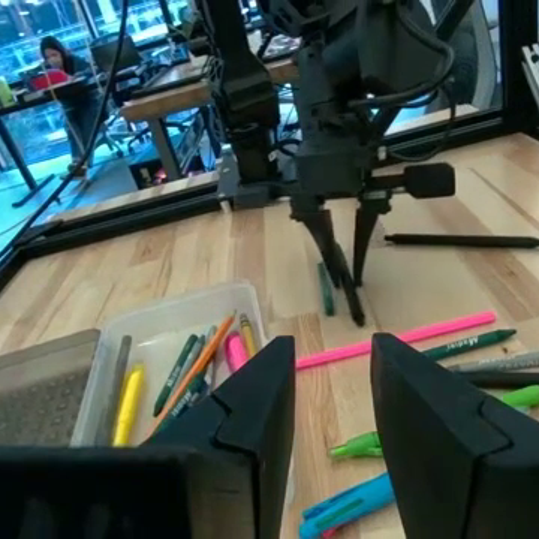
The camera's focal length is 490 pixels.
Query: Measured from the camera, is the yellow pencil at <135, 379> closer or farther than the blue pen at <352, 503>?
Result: farther
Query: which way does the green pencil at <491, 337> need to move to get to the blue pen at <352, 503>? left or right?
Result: left
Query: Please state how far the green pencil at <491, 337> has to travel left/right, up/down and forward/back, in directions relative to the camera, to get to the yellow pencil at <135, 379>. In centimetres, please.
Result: left by 26.0 / down by 3.7 / forward by 3.7
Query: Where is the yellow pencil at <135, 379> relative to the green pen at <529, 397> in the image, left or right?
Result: left
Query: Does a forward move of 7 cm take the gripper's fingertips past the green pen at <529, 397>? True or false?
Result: False.
